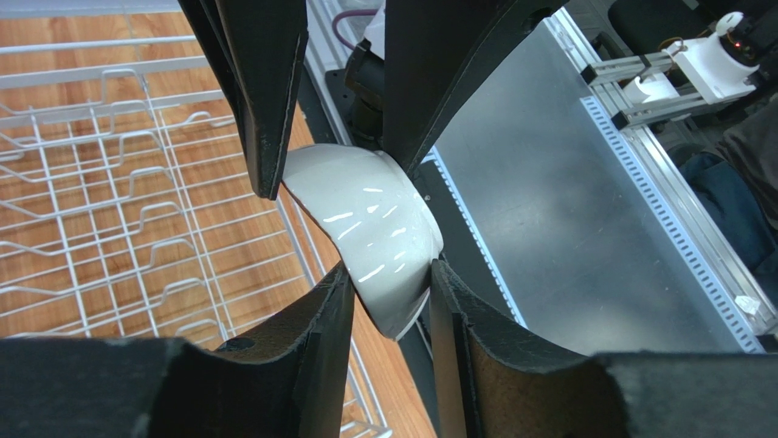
> left or right: which way should the rack at (114, 204) move to be centred horizontally in the shot?
A: right B: left
A
> In the picture, would the rack at (114, 204) be moved right or left to get to the small white bowl at (347, 181)?
A: right B: left
A
> which direction in depth does the rack at (114, 204) travel to get to the small white bowl at (347, 181): farther from the camera or closer to it?
A: farther B: closer
B
